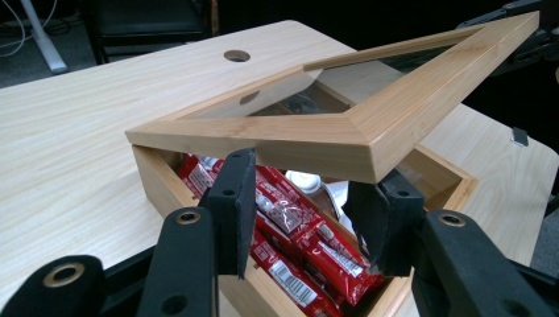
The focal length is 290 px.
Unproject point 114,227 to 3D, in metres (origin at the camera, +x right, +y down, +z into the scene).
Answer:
(-0.155, 0.065, 0.266)

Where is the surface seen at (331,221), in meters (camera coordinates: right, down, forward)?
(0.039, 0.047, 0.217)

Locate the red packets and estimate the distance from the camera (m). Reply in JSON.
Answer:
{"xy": [310, 243], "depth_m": 0.202}

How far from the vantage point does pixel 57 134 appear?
336 mm

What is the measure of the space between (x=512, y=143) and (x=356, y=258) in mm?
424

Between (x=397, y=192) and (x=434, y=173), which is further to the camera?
(x=434, y=173)

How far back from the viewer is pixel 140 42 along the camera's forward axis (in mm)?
1044

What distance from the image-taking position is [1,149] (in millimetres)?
309

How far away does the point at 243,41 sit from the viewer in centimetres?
58.0

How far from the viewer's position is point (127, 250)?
0.833 feet

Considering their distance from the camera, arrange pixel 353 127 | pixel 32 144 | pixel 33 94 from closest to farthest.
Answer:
1. pixel 353 127
2. pixel 32 144
3. pixel 33 94

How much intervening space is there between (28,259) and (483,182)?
0.508m

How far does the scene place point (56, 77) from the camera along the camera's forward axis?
16.25 inches

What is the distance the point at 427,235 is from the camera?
67 mm

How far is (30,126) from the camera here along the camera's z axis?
1.113ft

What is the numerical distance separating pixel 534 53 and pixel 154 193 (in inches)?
12.60

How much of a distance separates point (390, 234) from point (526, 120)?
1.084 meters

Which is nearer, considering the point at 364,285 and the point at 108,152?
the point at 364,285

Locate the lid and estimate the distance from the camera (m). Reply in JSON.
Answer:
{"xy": [317, 139], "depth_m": 0.088}
